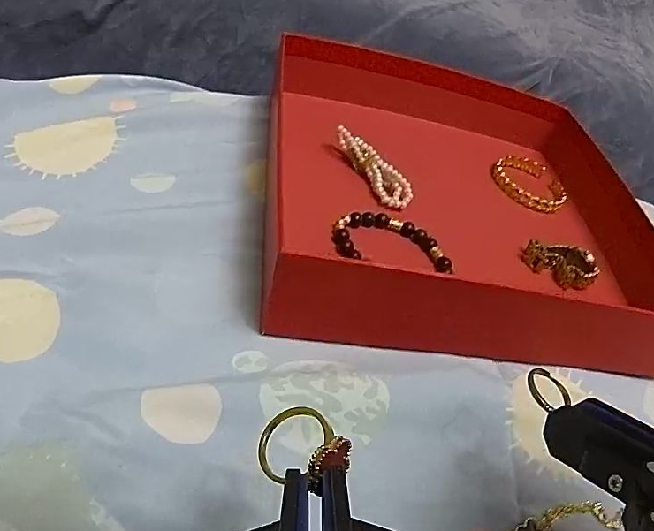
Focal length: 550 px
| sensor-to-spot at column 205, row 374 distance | 0.210 metres |
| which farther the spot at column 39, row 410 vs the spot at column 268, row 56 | the spot at column 268, row 56 |
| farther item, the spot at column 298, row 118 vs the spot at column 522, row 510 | the spot at column 298, row 118 |
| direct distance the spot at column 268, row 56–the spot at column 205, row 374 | 0.643 metres |
